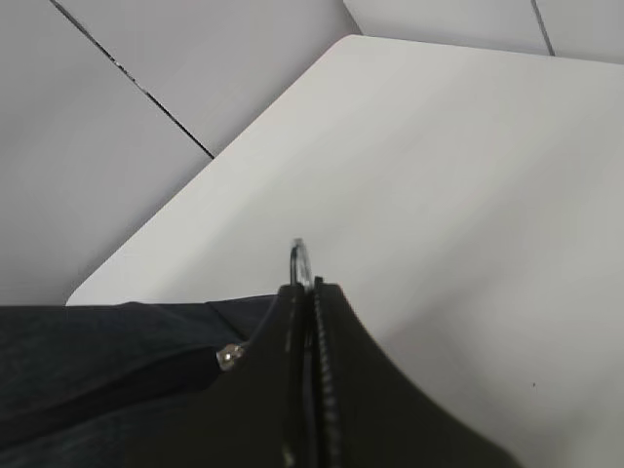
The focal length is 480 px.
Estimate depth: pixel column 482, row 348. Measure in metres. Its depth is about 0.289 metres.
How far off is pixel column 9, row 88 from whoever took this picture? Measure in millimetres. 658 millimetres from the camera.
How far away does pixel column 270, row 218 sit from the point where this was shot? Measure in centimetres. It's about 55.1 centimetres away.
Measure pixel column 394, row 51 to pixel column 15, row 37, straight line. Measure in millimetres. That's roughly 507 millimetres.
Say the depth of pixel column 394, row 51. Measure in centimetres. 65.7 centimetres.
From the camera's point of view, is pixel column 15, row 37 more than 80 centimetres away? No
